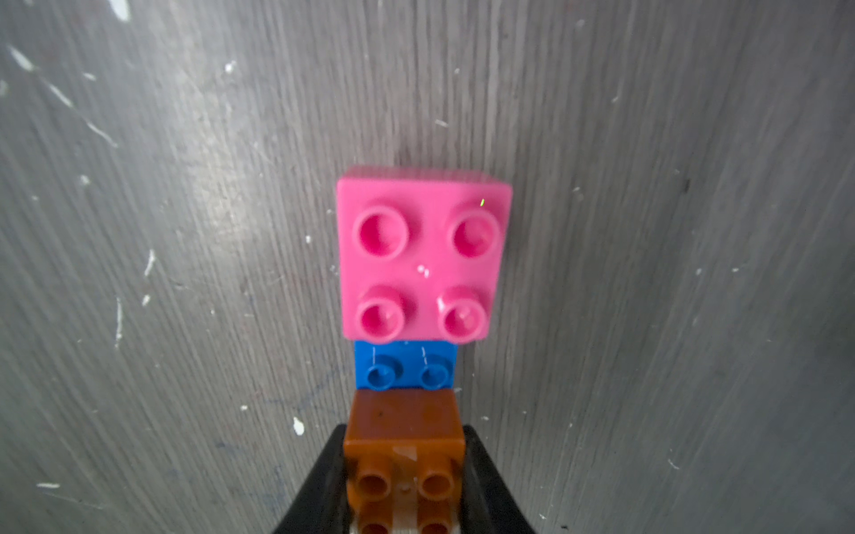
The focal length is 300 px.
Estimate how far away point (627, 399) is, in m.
0.130
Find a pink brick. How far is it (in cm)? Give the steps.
Position in the image: (423, 223)
Endpoints: (340, 254), (500, 259)
Span in pixels = sqrt((500 - 340)**2 + (259 - 254)**2) = 160 px
Real span ~ 3.1 cm
Depth = focal length * real span / span in pixels = 300 * 3.1 / 160 = 5.8 cm
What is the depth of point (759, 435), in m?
0.145
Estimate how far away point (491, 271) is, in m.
0.060
